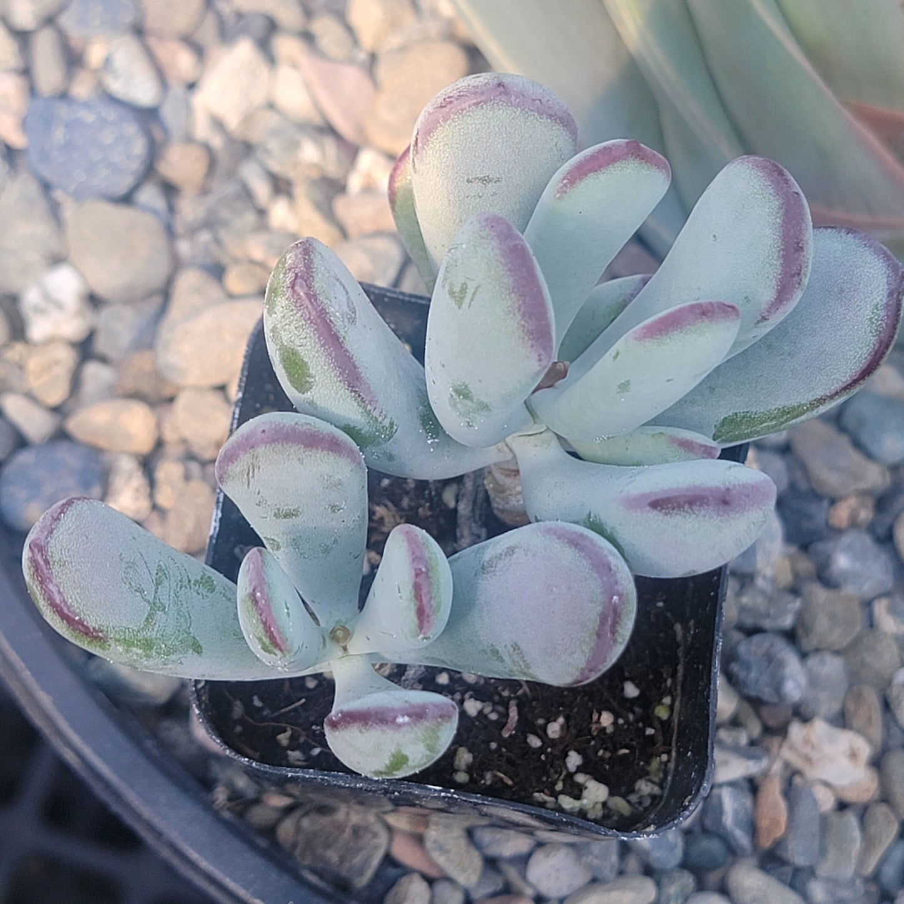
The camera depth at the thick succulent leaf at 648,505 is 144 mm.
Ranking the black square plastic pot and pixel 489,87 by depth, the farther comes out as the black square plastic pot.
Relative to the camera, pixel 756,418 sits at a depth of 161 mm.
Straight-line distance, the black square plastic pot at 605,706 to pixel 489,87: 85 mm.
From where the picture was taken, pixel 263,591 is about 139 mm away.
Pixel 642,761 is at a depth of 180 mm.
distance from the thick succulent leaf at 648,505 to pixel 642,761 is roughly 51 mm
